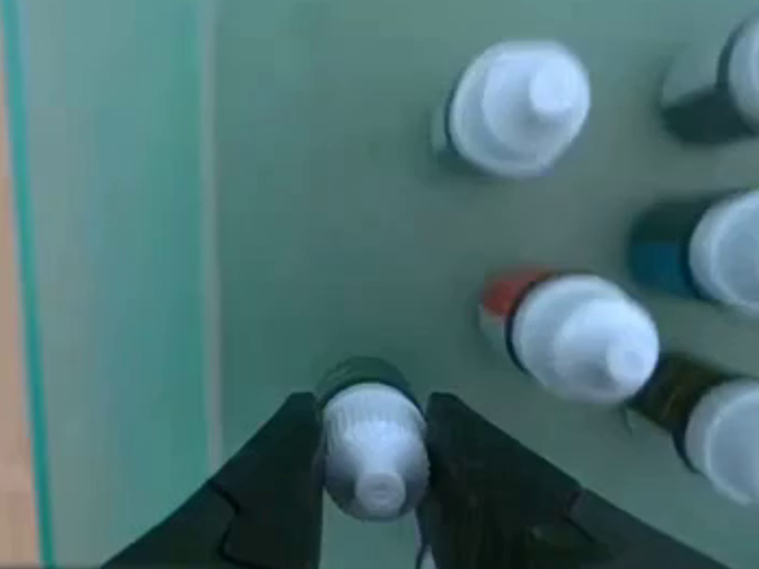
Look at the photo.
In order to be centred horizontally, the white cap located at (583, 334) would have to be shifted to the left.
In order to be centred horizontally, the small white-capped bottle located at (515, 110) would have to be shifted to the left.
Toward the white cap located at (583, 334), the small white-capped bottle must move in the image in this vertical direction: down.
